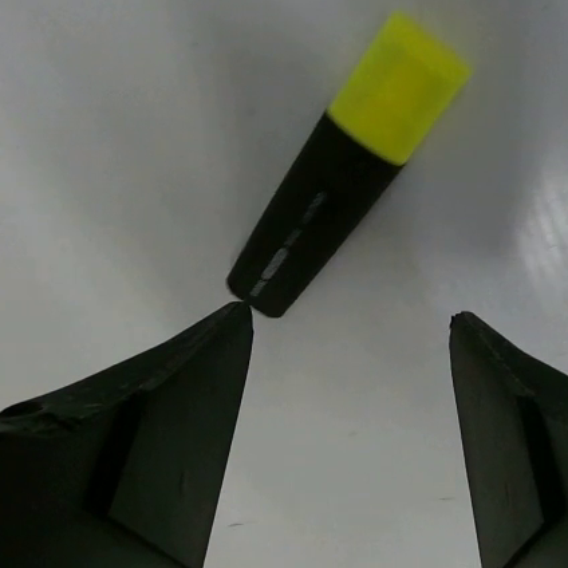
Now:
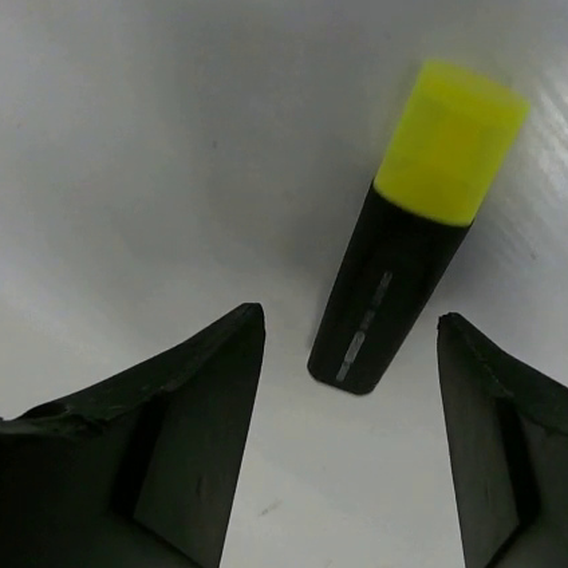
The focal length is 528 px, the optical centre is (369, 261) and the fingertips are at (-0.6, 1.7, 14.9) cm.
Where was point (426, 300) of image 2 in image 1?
[354, 227]
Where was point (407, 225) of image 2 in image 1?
[351, 151]
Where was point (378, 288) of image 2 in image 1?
[309, 207]
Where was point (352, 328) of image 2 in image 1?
[277, 245]
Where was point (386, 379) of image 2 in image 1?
[302, 303]
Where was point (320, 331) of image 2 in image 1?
[247, 246]
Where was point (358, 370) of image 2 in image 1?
[275, 290]
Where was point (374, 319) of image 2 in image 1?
[299, 237]
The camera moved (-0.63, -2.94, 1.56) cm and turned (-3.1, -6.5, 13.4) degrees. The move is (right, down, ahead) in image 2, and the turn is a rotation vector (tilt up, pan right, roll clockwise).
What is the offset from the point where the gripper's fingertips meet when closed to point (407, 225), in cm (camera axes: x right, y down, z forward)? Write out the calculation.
In image 1: (351, 151)
Lens distortion: small
Without the rotation = (351, 151) rotated by (3.1, 6.5, -13.4) degrees = (382, 121)
Parallax in y = 121 - 225 = -104 px
Pixels from centre = 121 - 261 = -140 px
Depth = (focal length * move down - pixels from centre * move ahead) / parallax = (528 * (-2.94) - (-140) * 1.56) / (-104) = (-1552.32 - (-218.4)) / (-104) = -1333.92 / (-104) = 12.8 cm
Right of the camera = (x - centre x) * depth / focal length = (407 - 369) * 12.8 / 528 = 0.9 cm
Down from the camera = (y - centre y) * depth / focal length = (225 - 261) * 12.8 / 528 = -0.9 cm
Offset = (right, down, depth) - fingertips = (0.9, -0.9, 12.8) - (-0.6, 1.7, 14.9) = (1.5, -2.6, -2.1) cm
If I closed now, would that point be between the fingertips? no
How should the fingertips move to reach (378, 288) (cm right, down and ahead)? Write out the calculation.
In image 1: (309, 207)
Lens distortion: small
Without the rotation = (309, 207) rotated by (3.1, 6.5, -13.4) degrees = (354, 187)
Parallax in y = 187 - 288 = -101 px
Pixels from centre = 187 - 261 = -74 px
Depth = (focal length * move down - pixels from centre * move ahead) / parallax = (528 * (-2.94) - (-74) * 1.56) / (-101) = (-1552.32 - (-115.44)) / (-101) = -1436.88 / (-101) = 14.2 cm
Right of the camera = (x - centre x) * depth / focal length = (378 - 369) * 14.2 / 528 = 0.2 cm
Down from the camera = (y - centre y) * depth / focal length = (288 - 261) * 14.2 / 528 = 0.7 cm
Offset = (right, down, depth) - fingertips = (0.2, 0.7, 14.2) - (-0.6, 1.7, 14.9) = (0.8, -1.0, -0.7) cm
If I closed now, would that point be between the fingertips? maybe
